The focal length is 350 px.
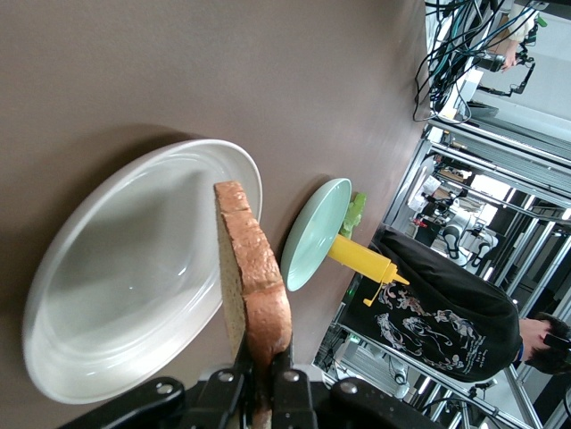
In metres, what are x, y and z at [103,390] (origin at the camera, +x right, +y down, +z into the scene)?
(-0.128, 0.118, 0.236)

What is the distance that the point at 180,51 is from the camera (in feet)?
0.647

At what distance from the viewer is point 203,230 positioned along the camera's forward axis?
282 millimetres

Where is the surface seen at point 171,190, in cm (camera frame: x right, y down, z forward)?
(-7.7, -1.8, 22.7)

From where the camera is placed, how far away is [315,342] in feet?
4.367

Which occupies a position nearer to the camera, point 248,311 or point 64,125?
point 248,311

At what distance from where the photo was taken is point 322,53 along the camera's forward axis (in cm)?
34.5

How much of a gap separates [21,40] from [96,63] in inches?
1.21

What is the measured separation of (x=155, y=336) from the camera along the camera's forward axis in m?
0.280

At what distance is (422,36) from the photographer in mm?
666

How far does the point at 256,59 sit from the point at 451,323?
1.305 m

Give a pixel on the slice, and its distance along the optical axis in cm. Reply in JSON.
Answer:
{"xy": [259, 276], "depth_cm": 14.1}

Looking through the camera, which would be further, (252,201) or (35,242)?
(252,201)

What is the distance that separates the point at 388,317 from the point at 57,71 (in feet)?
4.729

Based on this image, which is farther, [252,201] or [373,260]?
[373,260]

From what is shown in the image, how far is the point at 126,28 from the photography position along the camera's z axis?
0.164 m

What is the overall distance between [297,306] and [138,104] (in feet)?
2.079

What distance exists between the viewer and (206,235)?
287 millimetres
